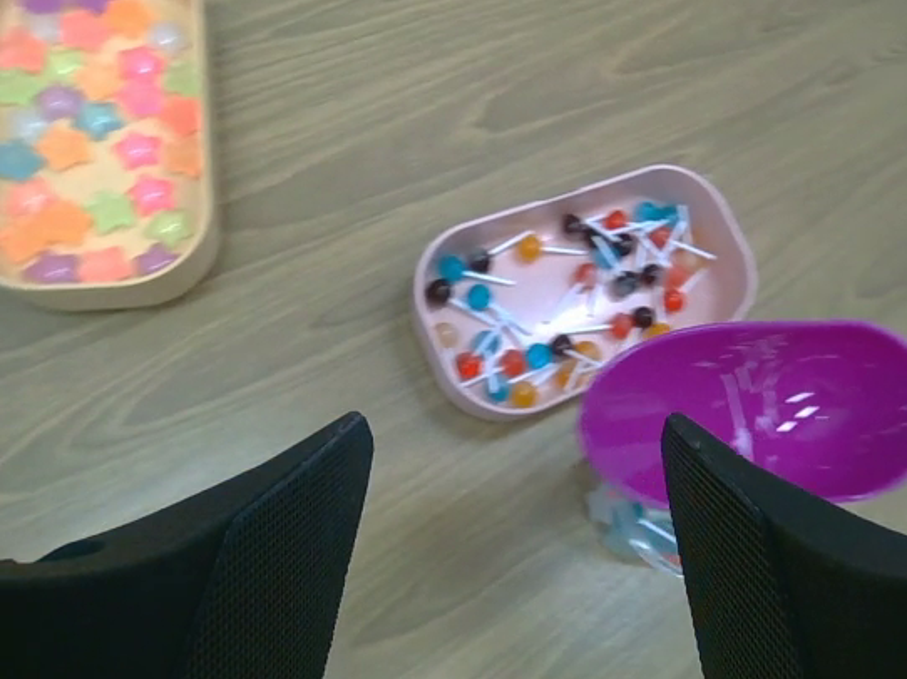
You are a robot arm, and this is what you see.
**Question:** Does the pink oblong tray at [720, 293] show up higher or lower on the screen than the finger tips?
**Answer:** Higher

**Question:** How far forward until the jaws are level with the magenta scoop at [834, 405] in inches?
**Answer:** 1.8 inches

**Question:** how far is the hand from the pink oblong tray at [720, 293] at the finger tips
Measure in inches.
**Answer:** 11.0 inches

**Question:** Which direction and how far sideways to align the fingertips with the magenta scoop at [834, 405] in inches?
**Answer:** Right: 4.2 inches

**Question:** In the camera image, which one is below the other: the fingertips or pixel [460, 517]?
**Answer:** Pixel [460, 517]

